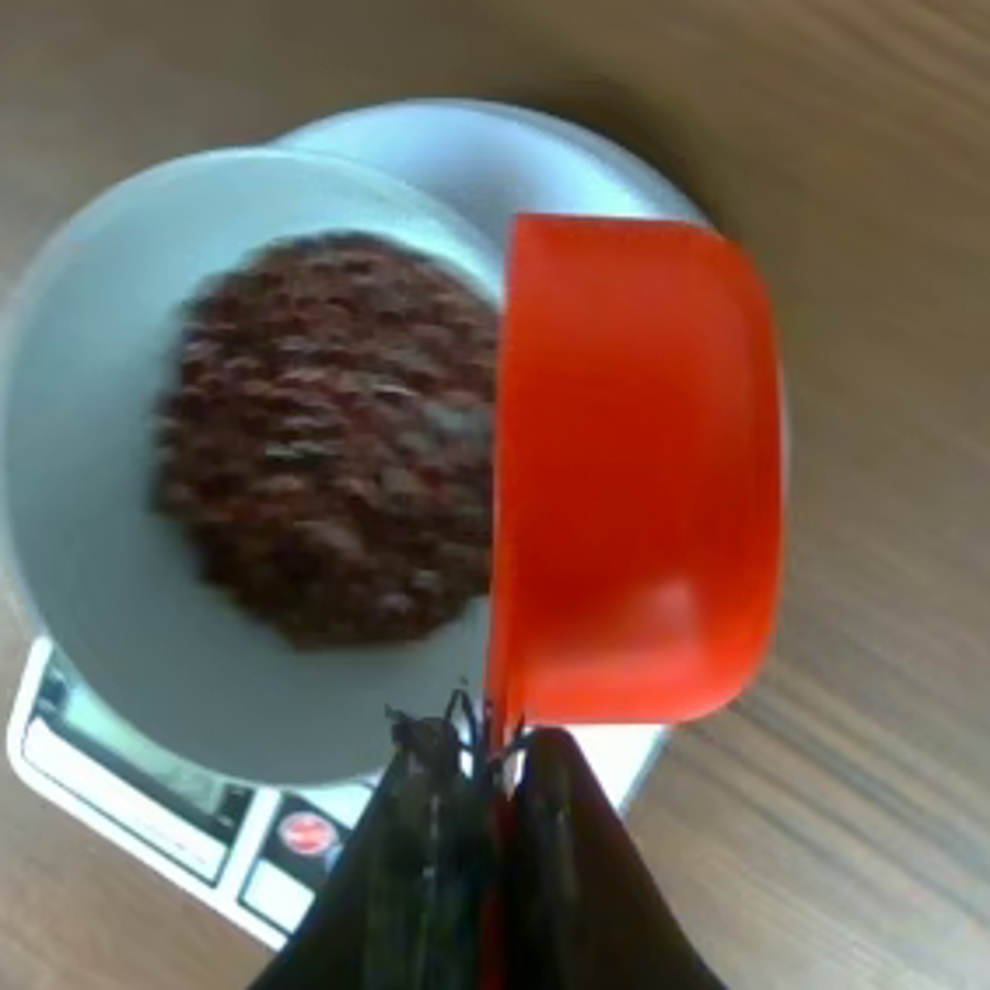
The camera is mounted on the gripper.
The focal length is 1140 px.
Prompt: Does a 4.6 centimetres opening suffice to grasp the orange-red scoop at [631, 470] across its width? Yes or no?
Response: yes

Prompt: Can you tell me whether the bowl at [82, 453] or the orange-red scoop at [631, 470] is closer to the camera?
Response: the orange-red scoop

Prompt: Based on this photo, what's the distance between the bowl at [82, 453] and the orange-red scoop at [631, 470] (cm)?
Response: 17.1 centimetres

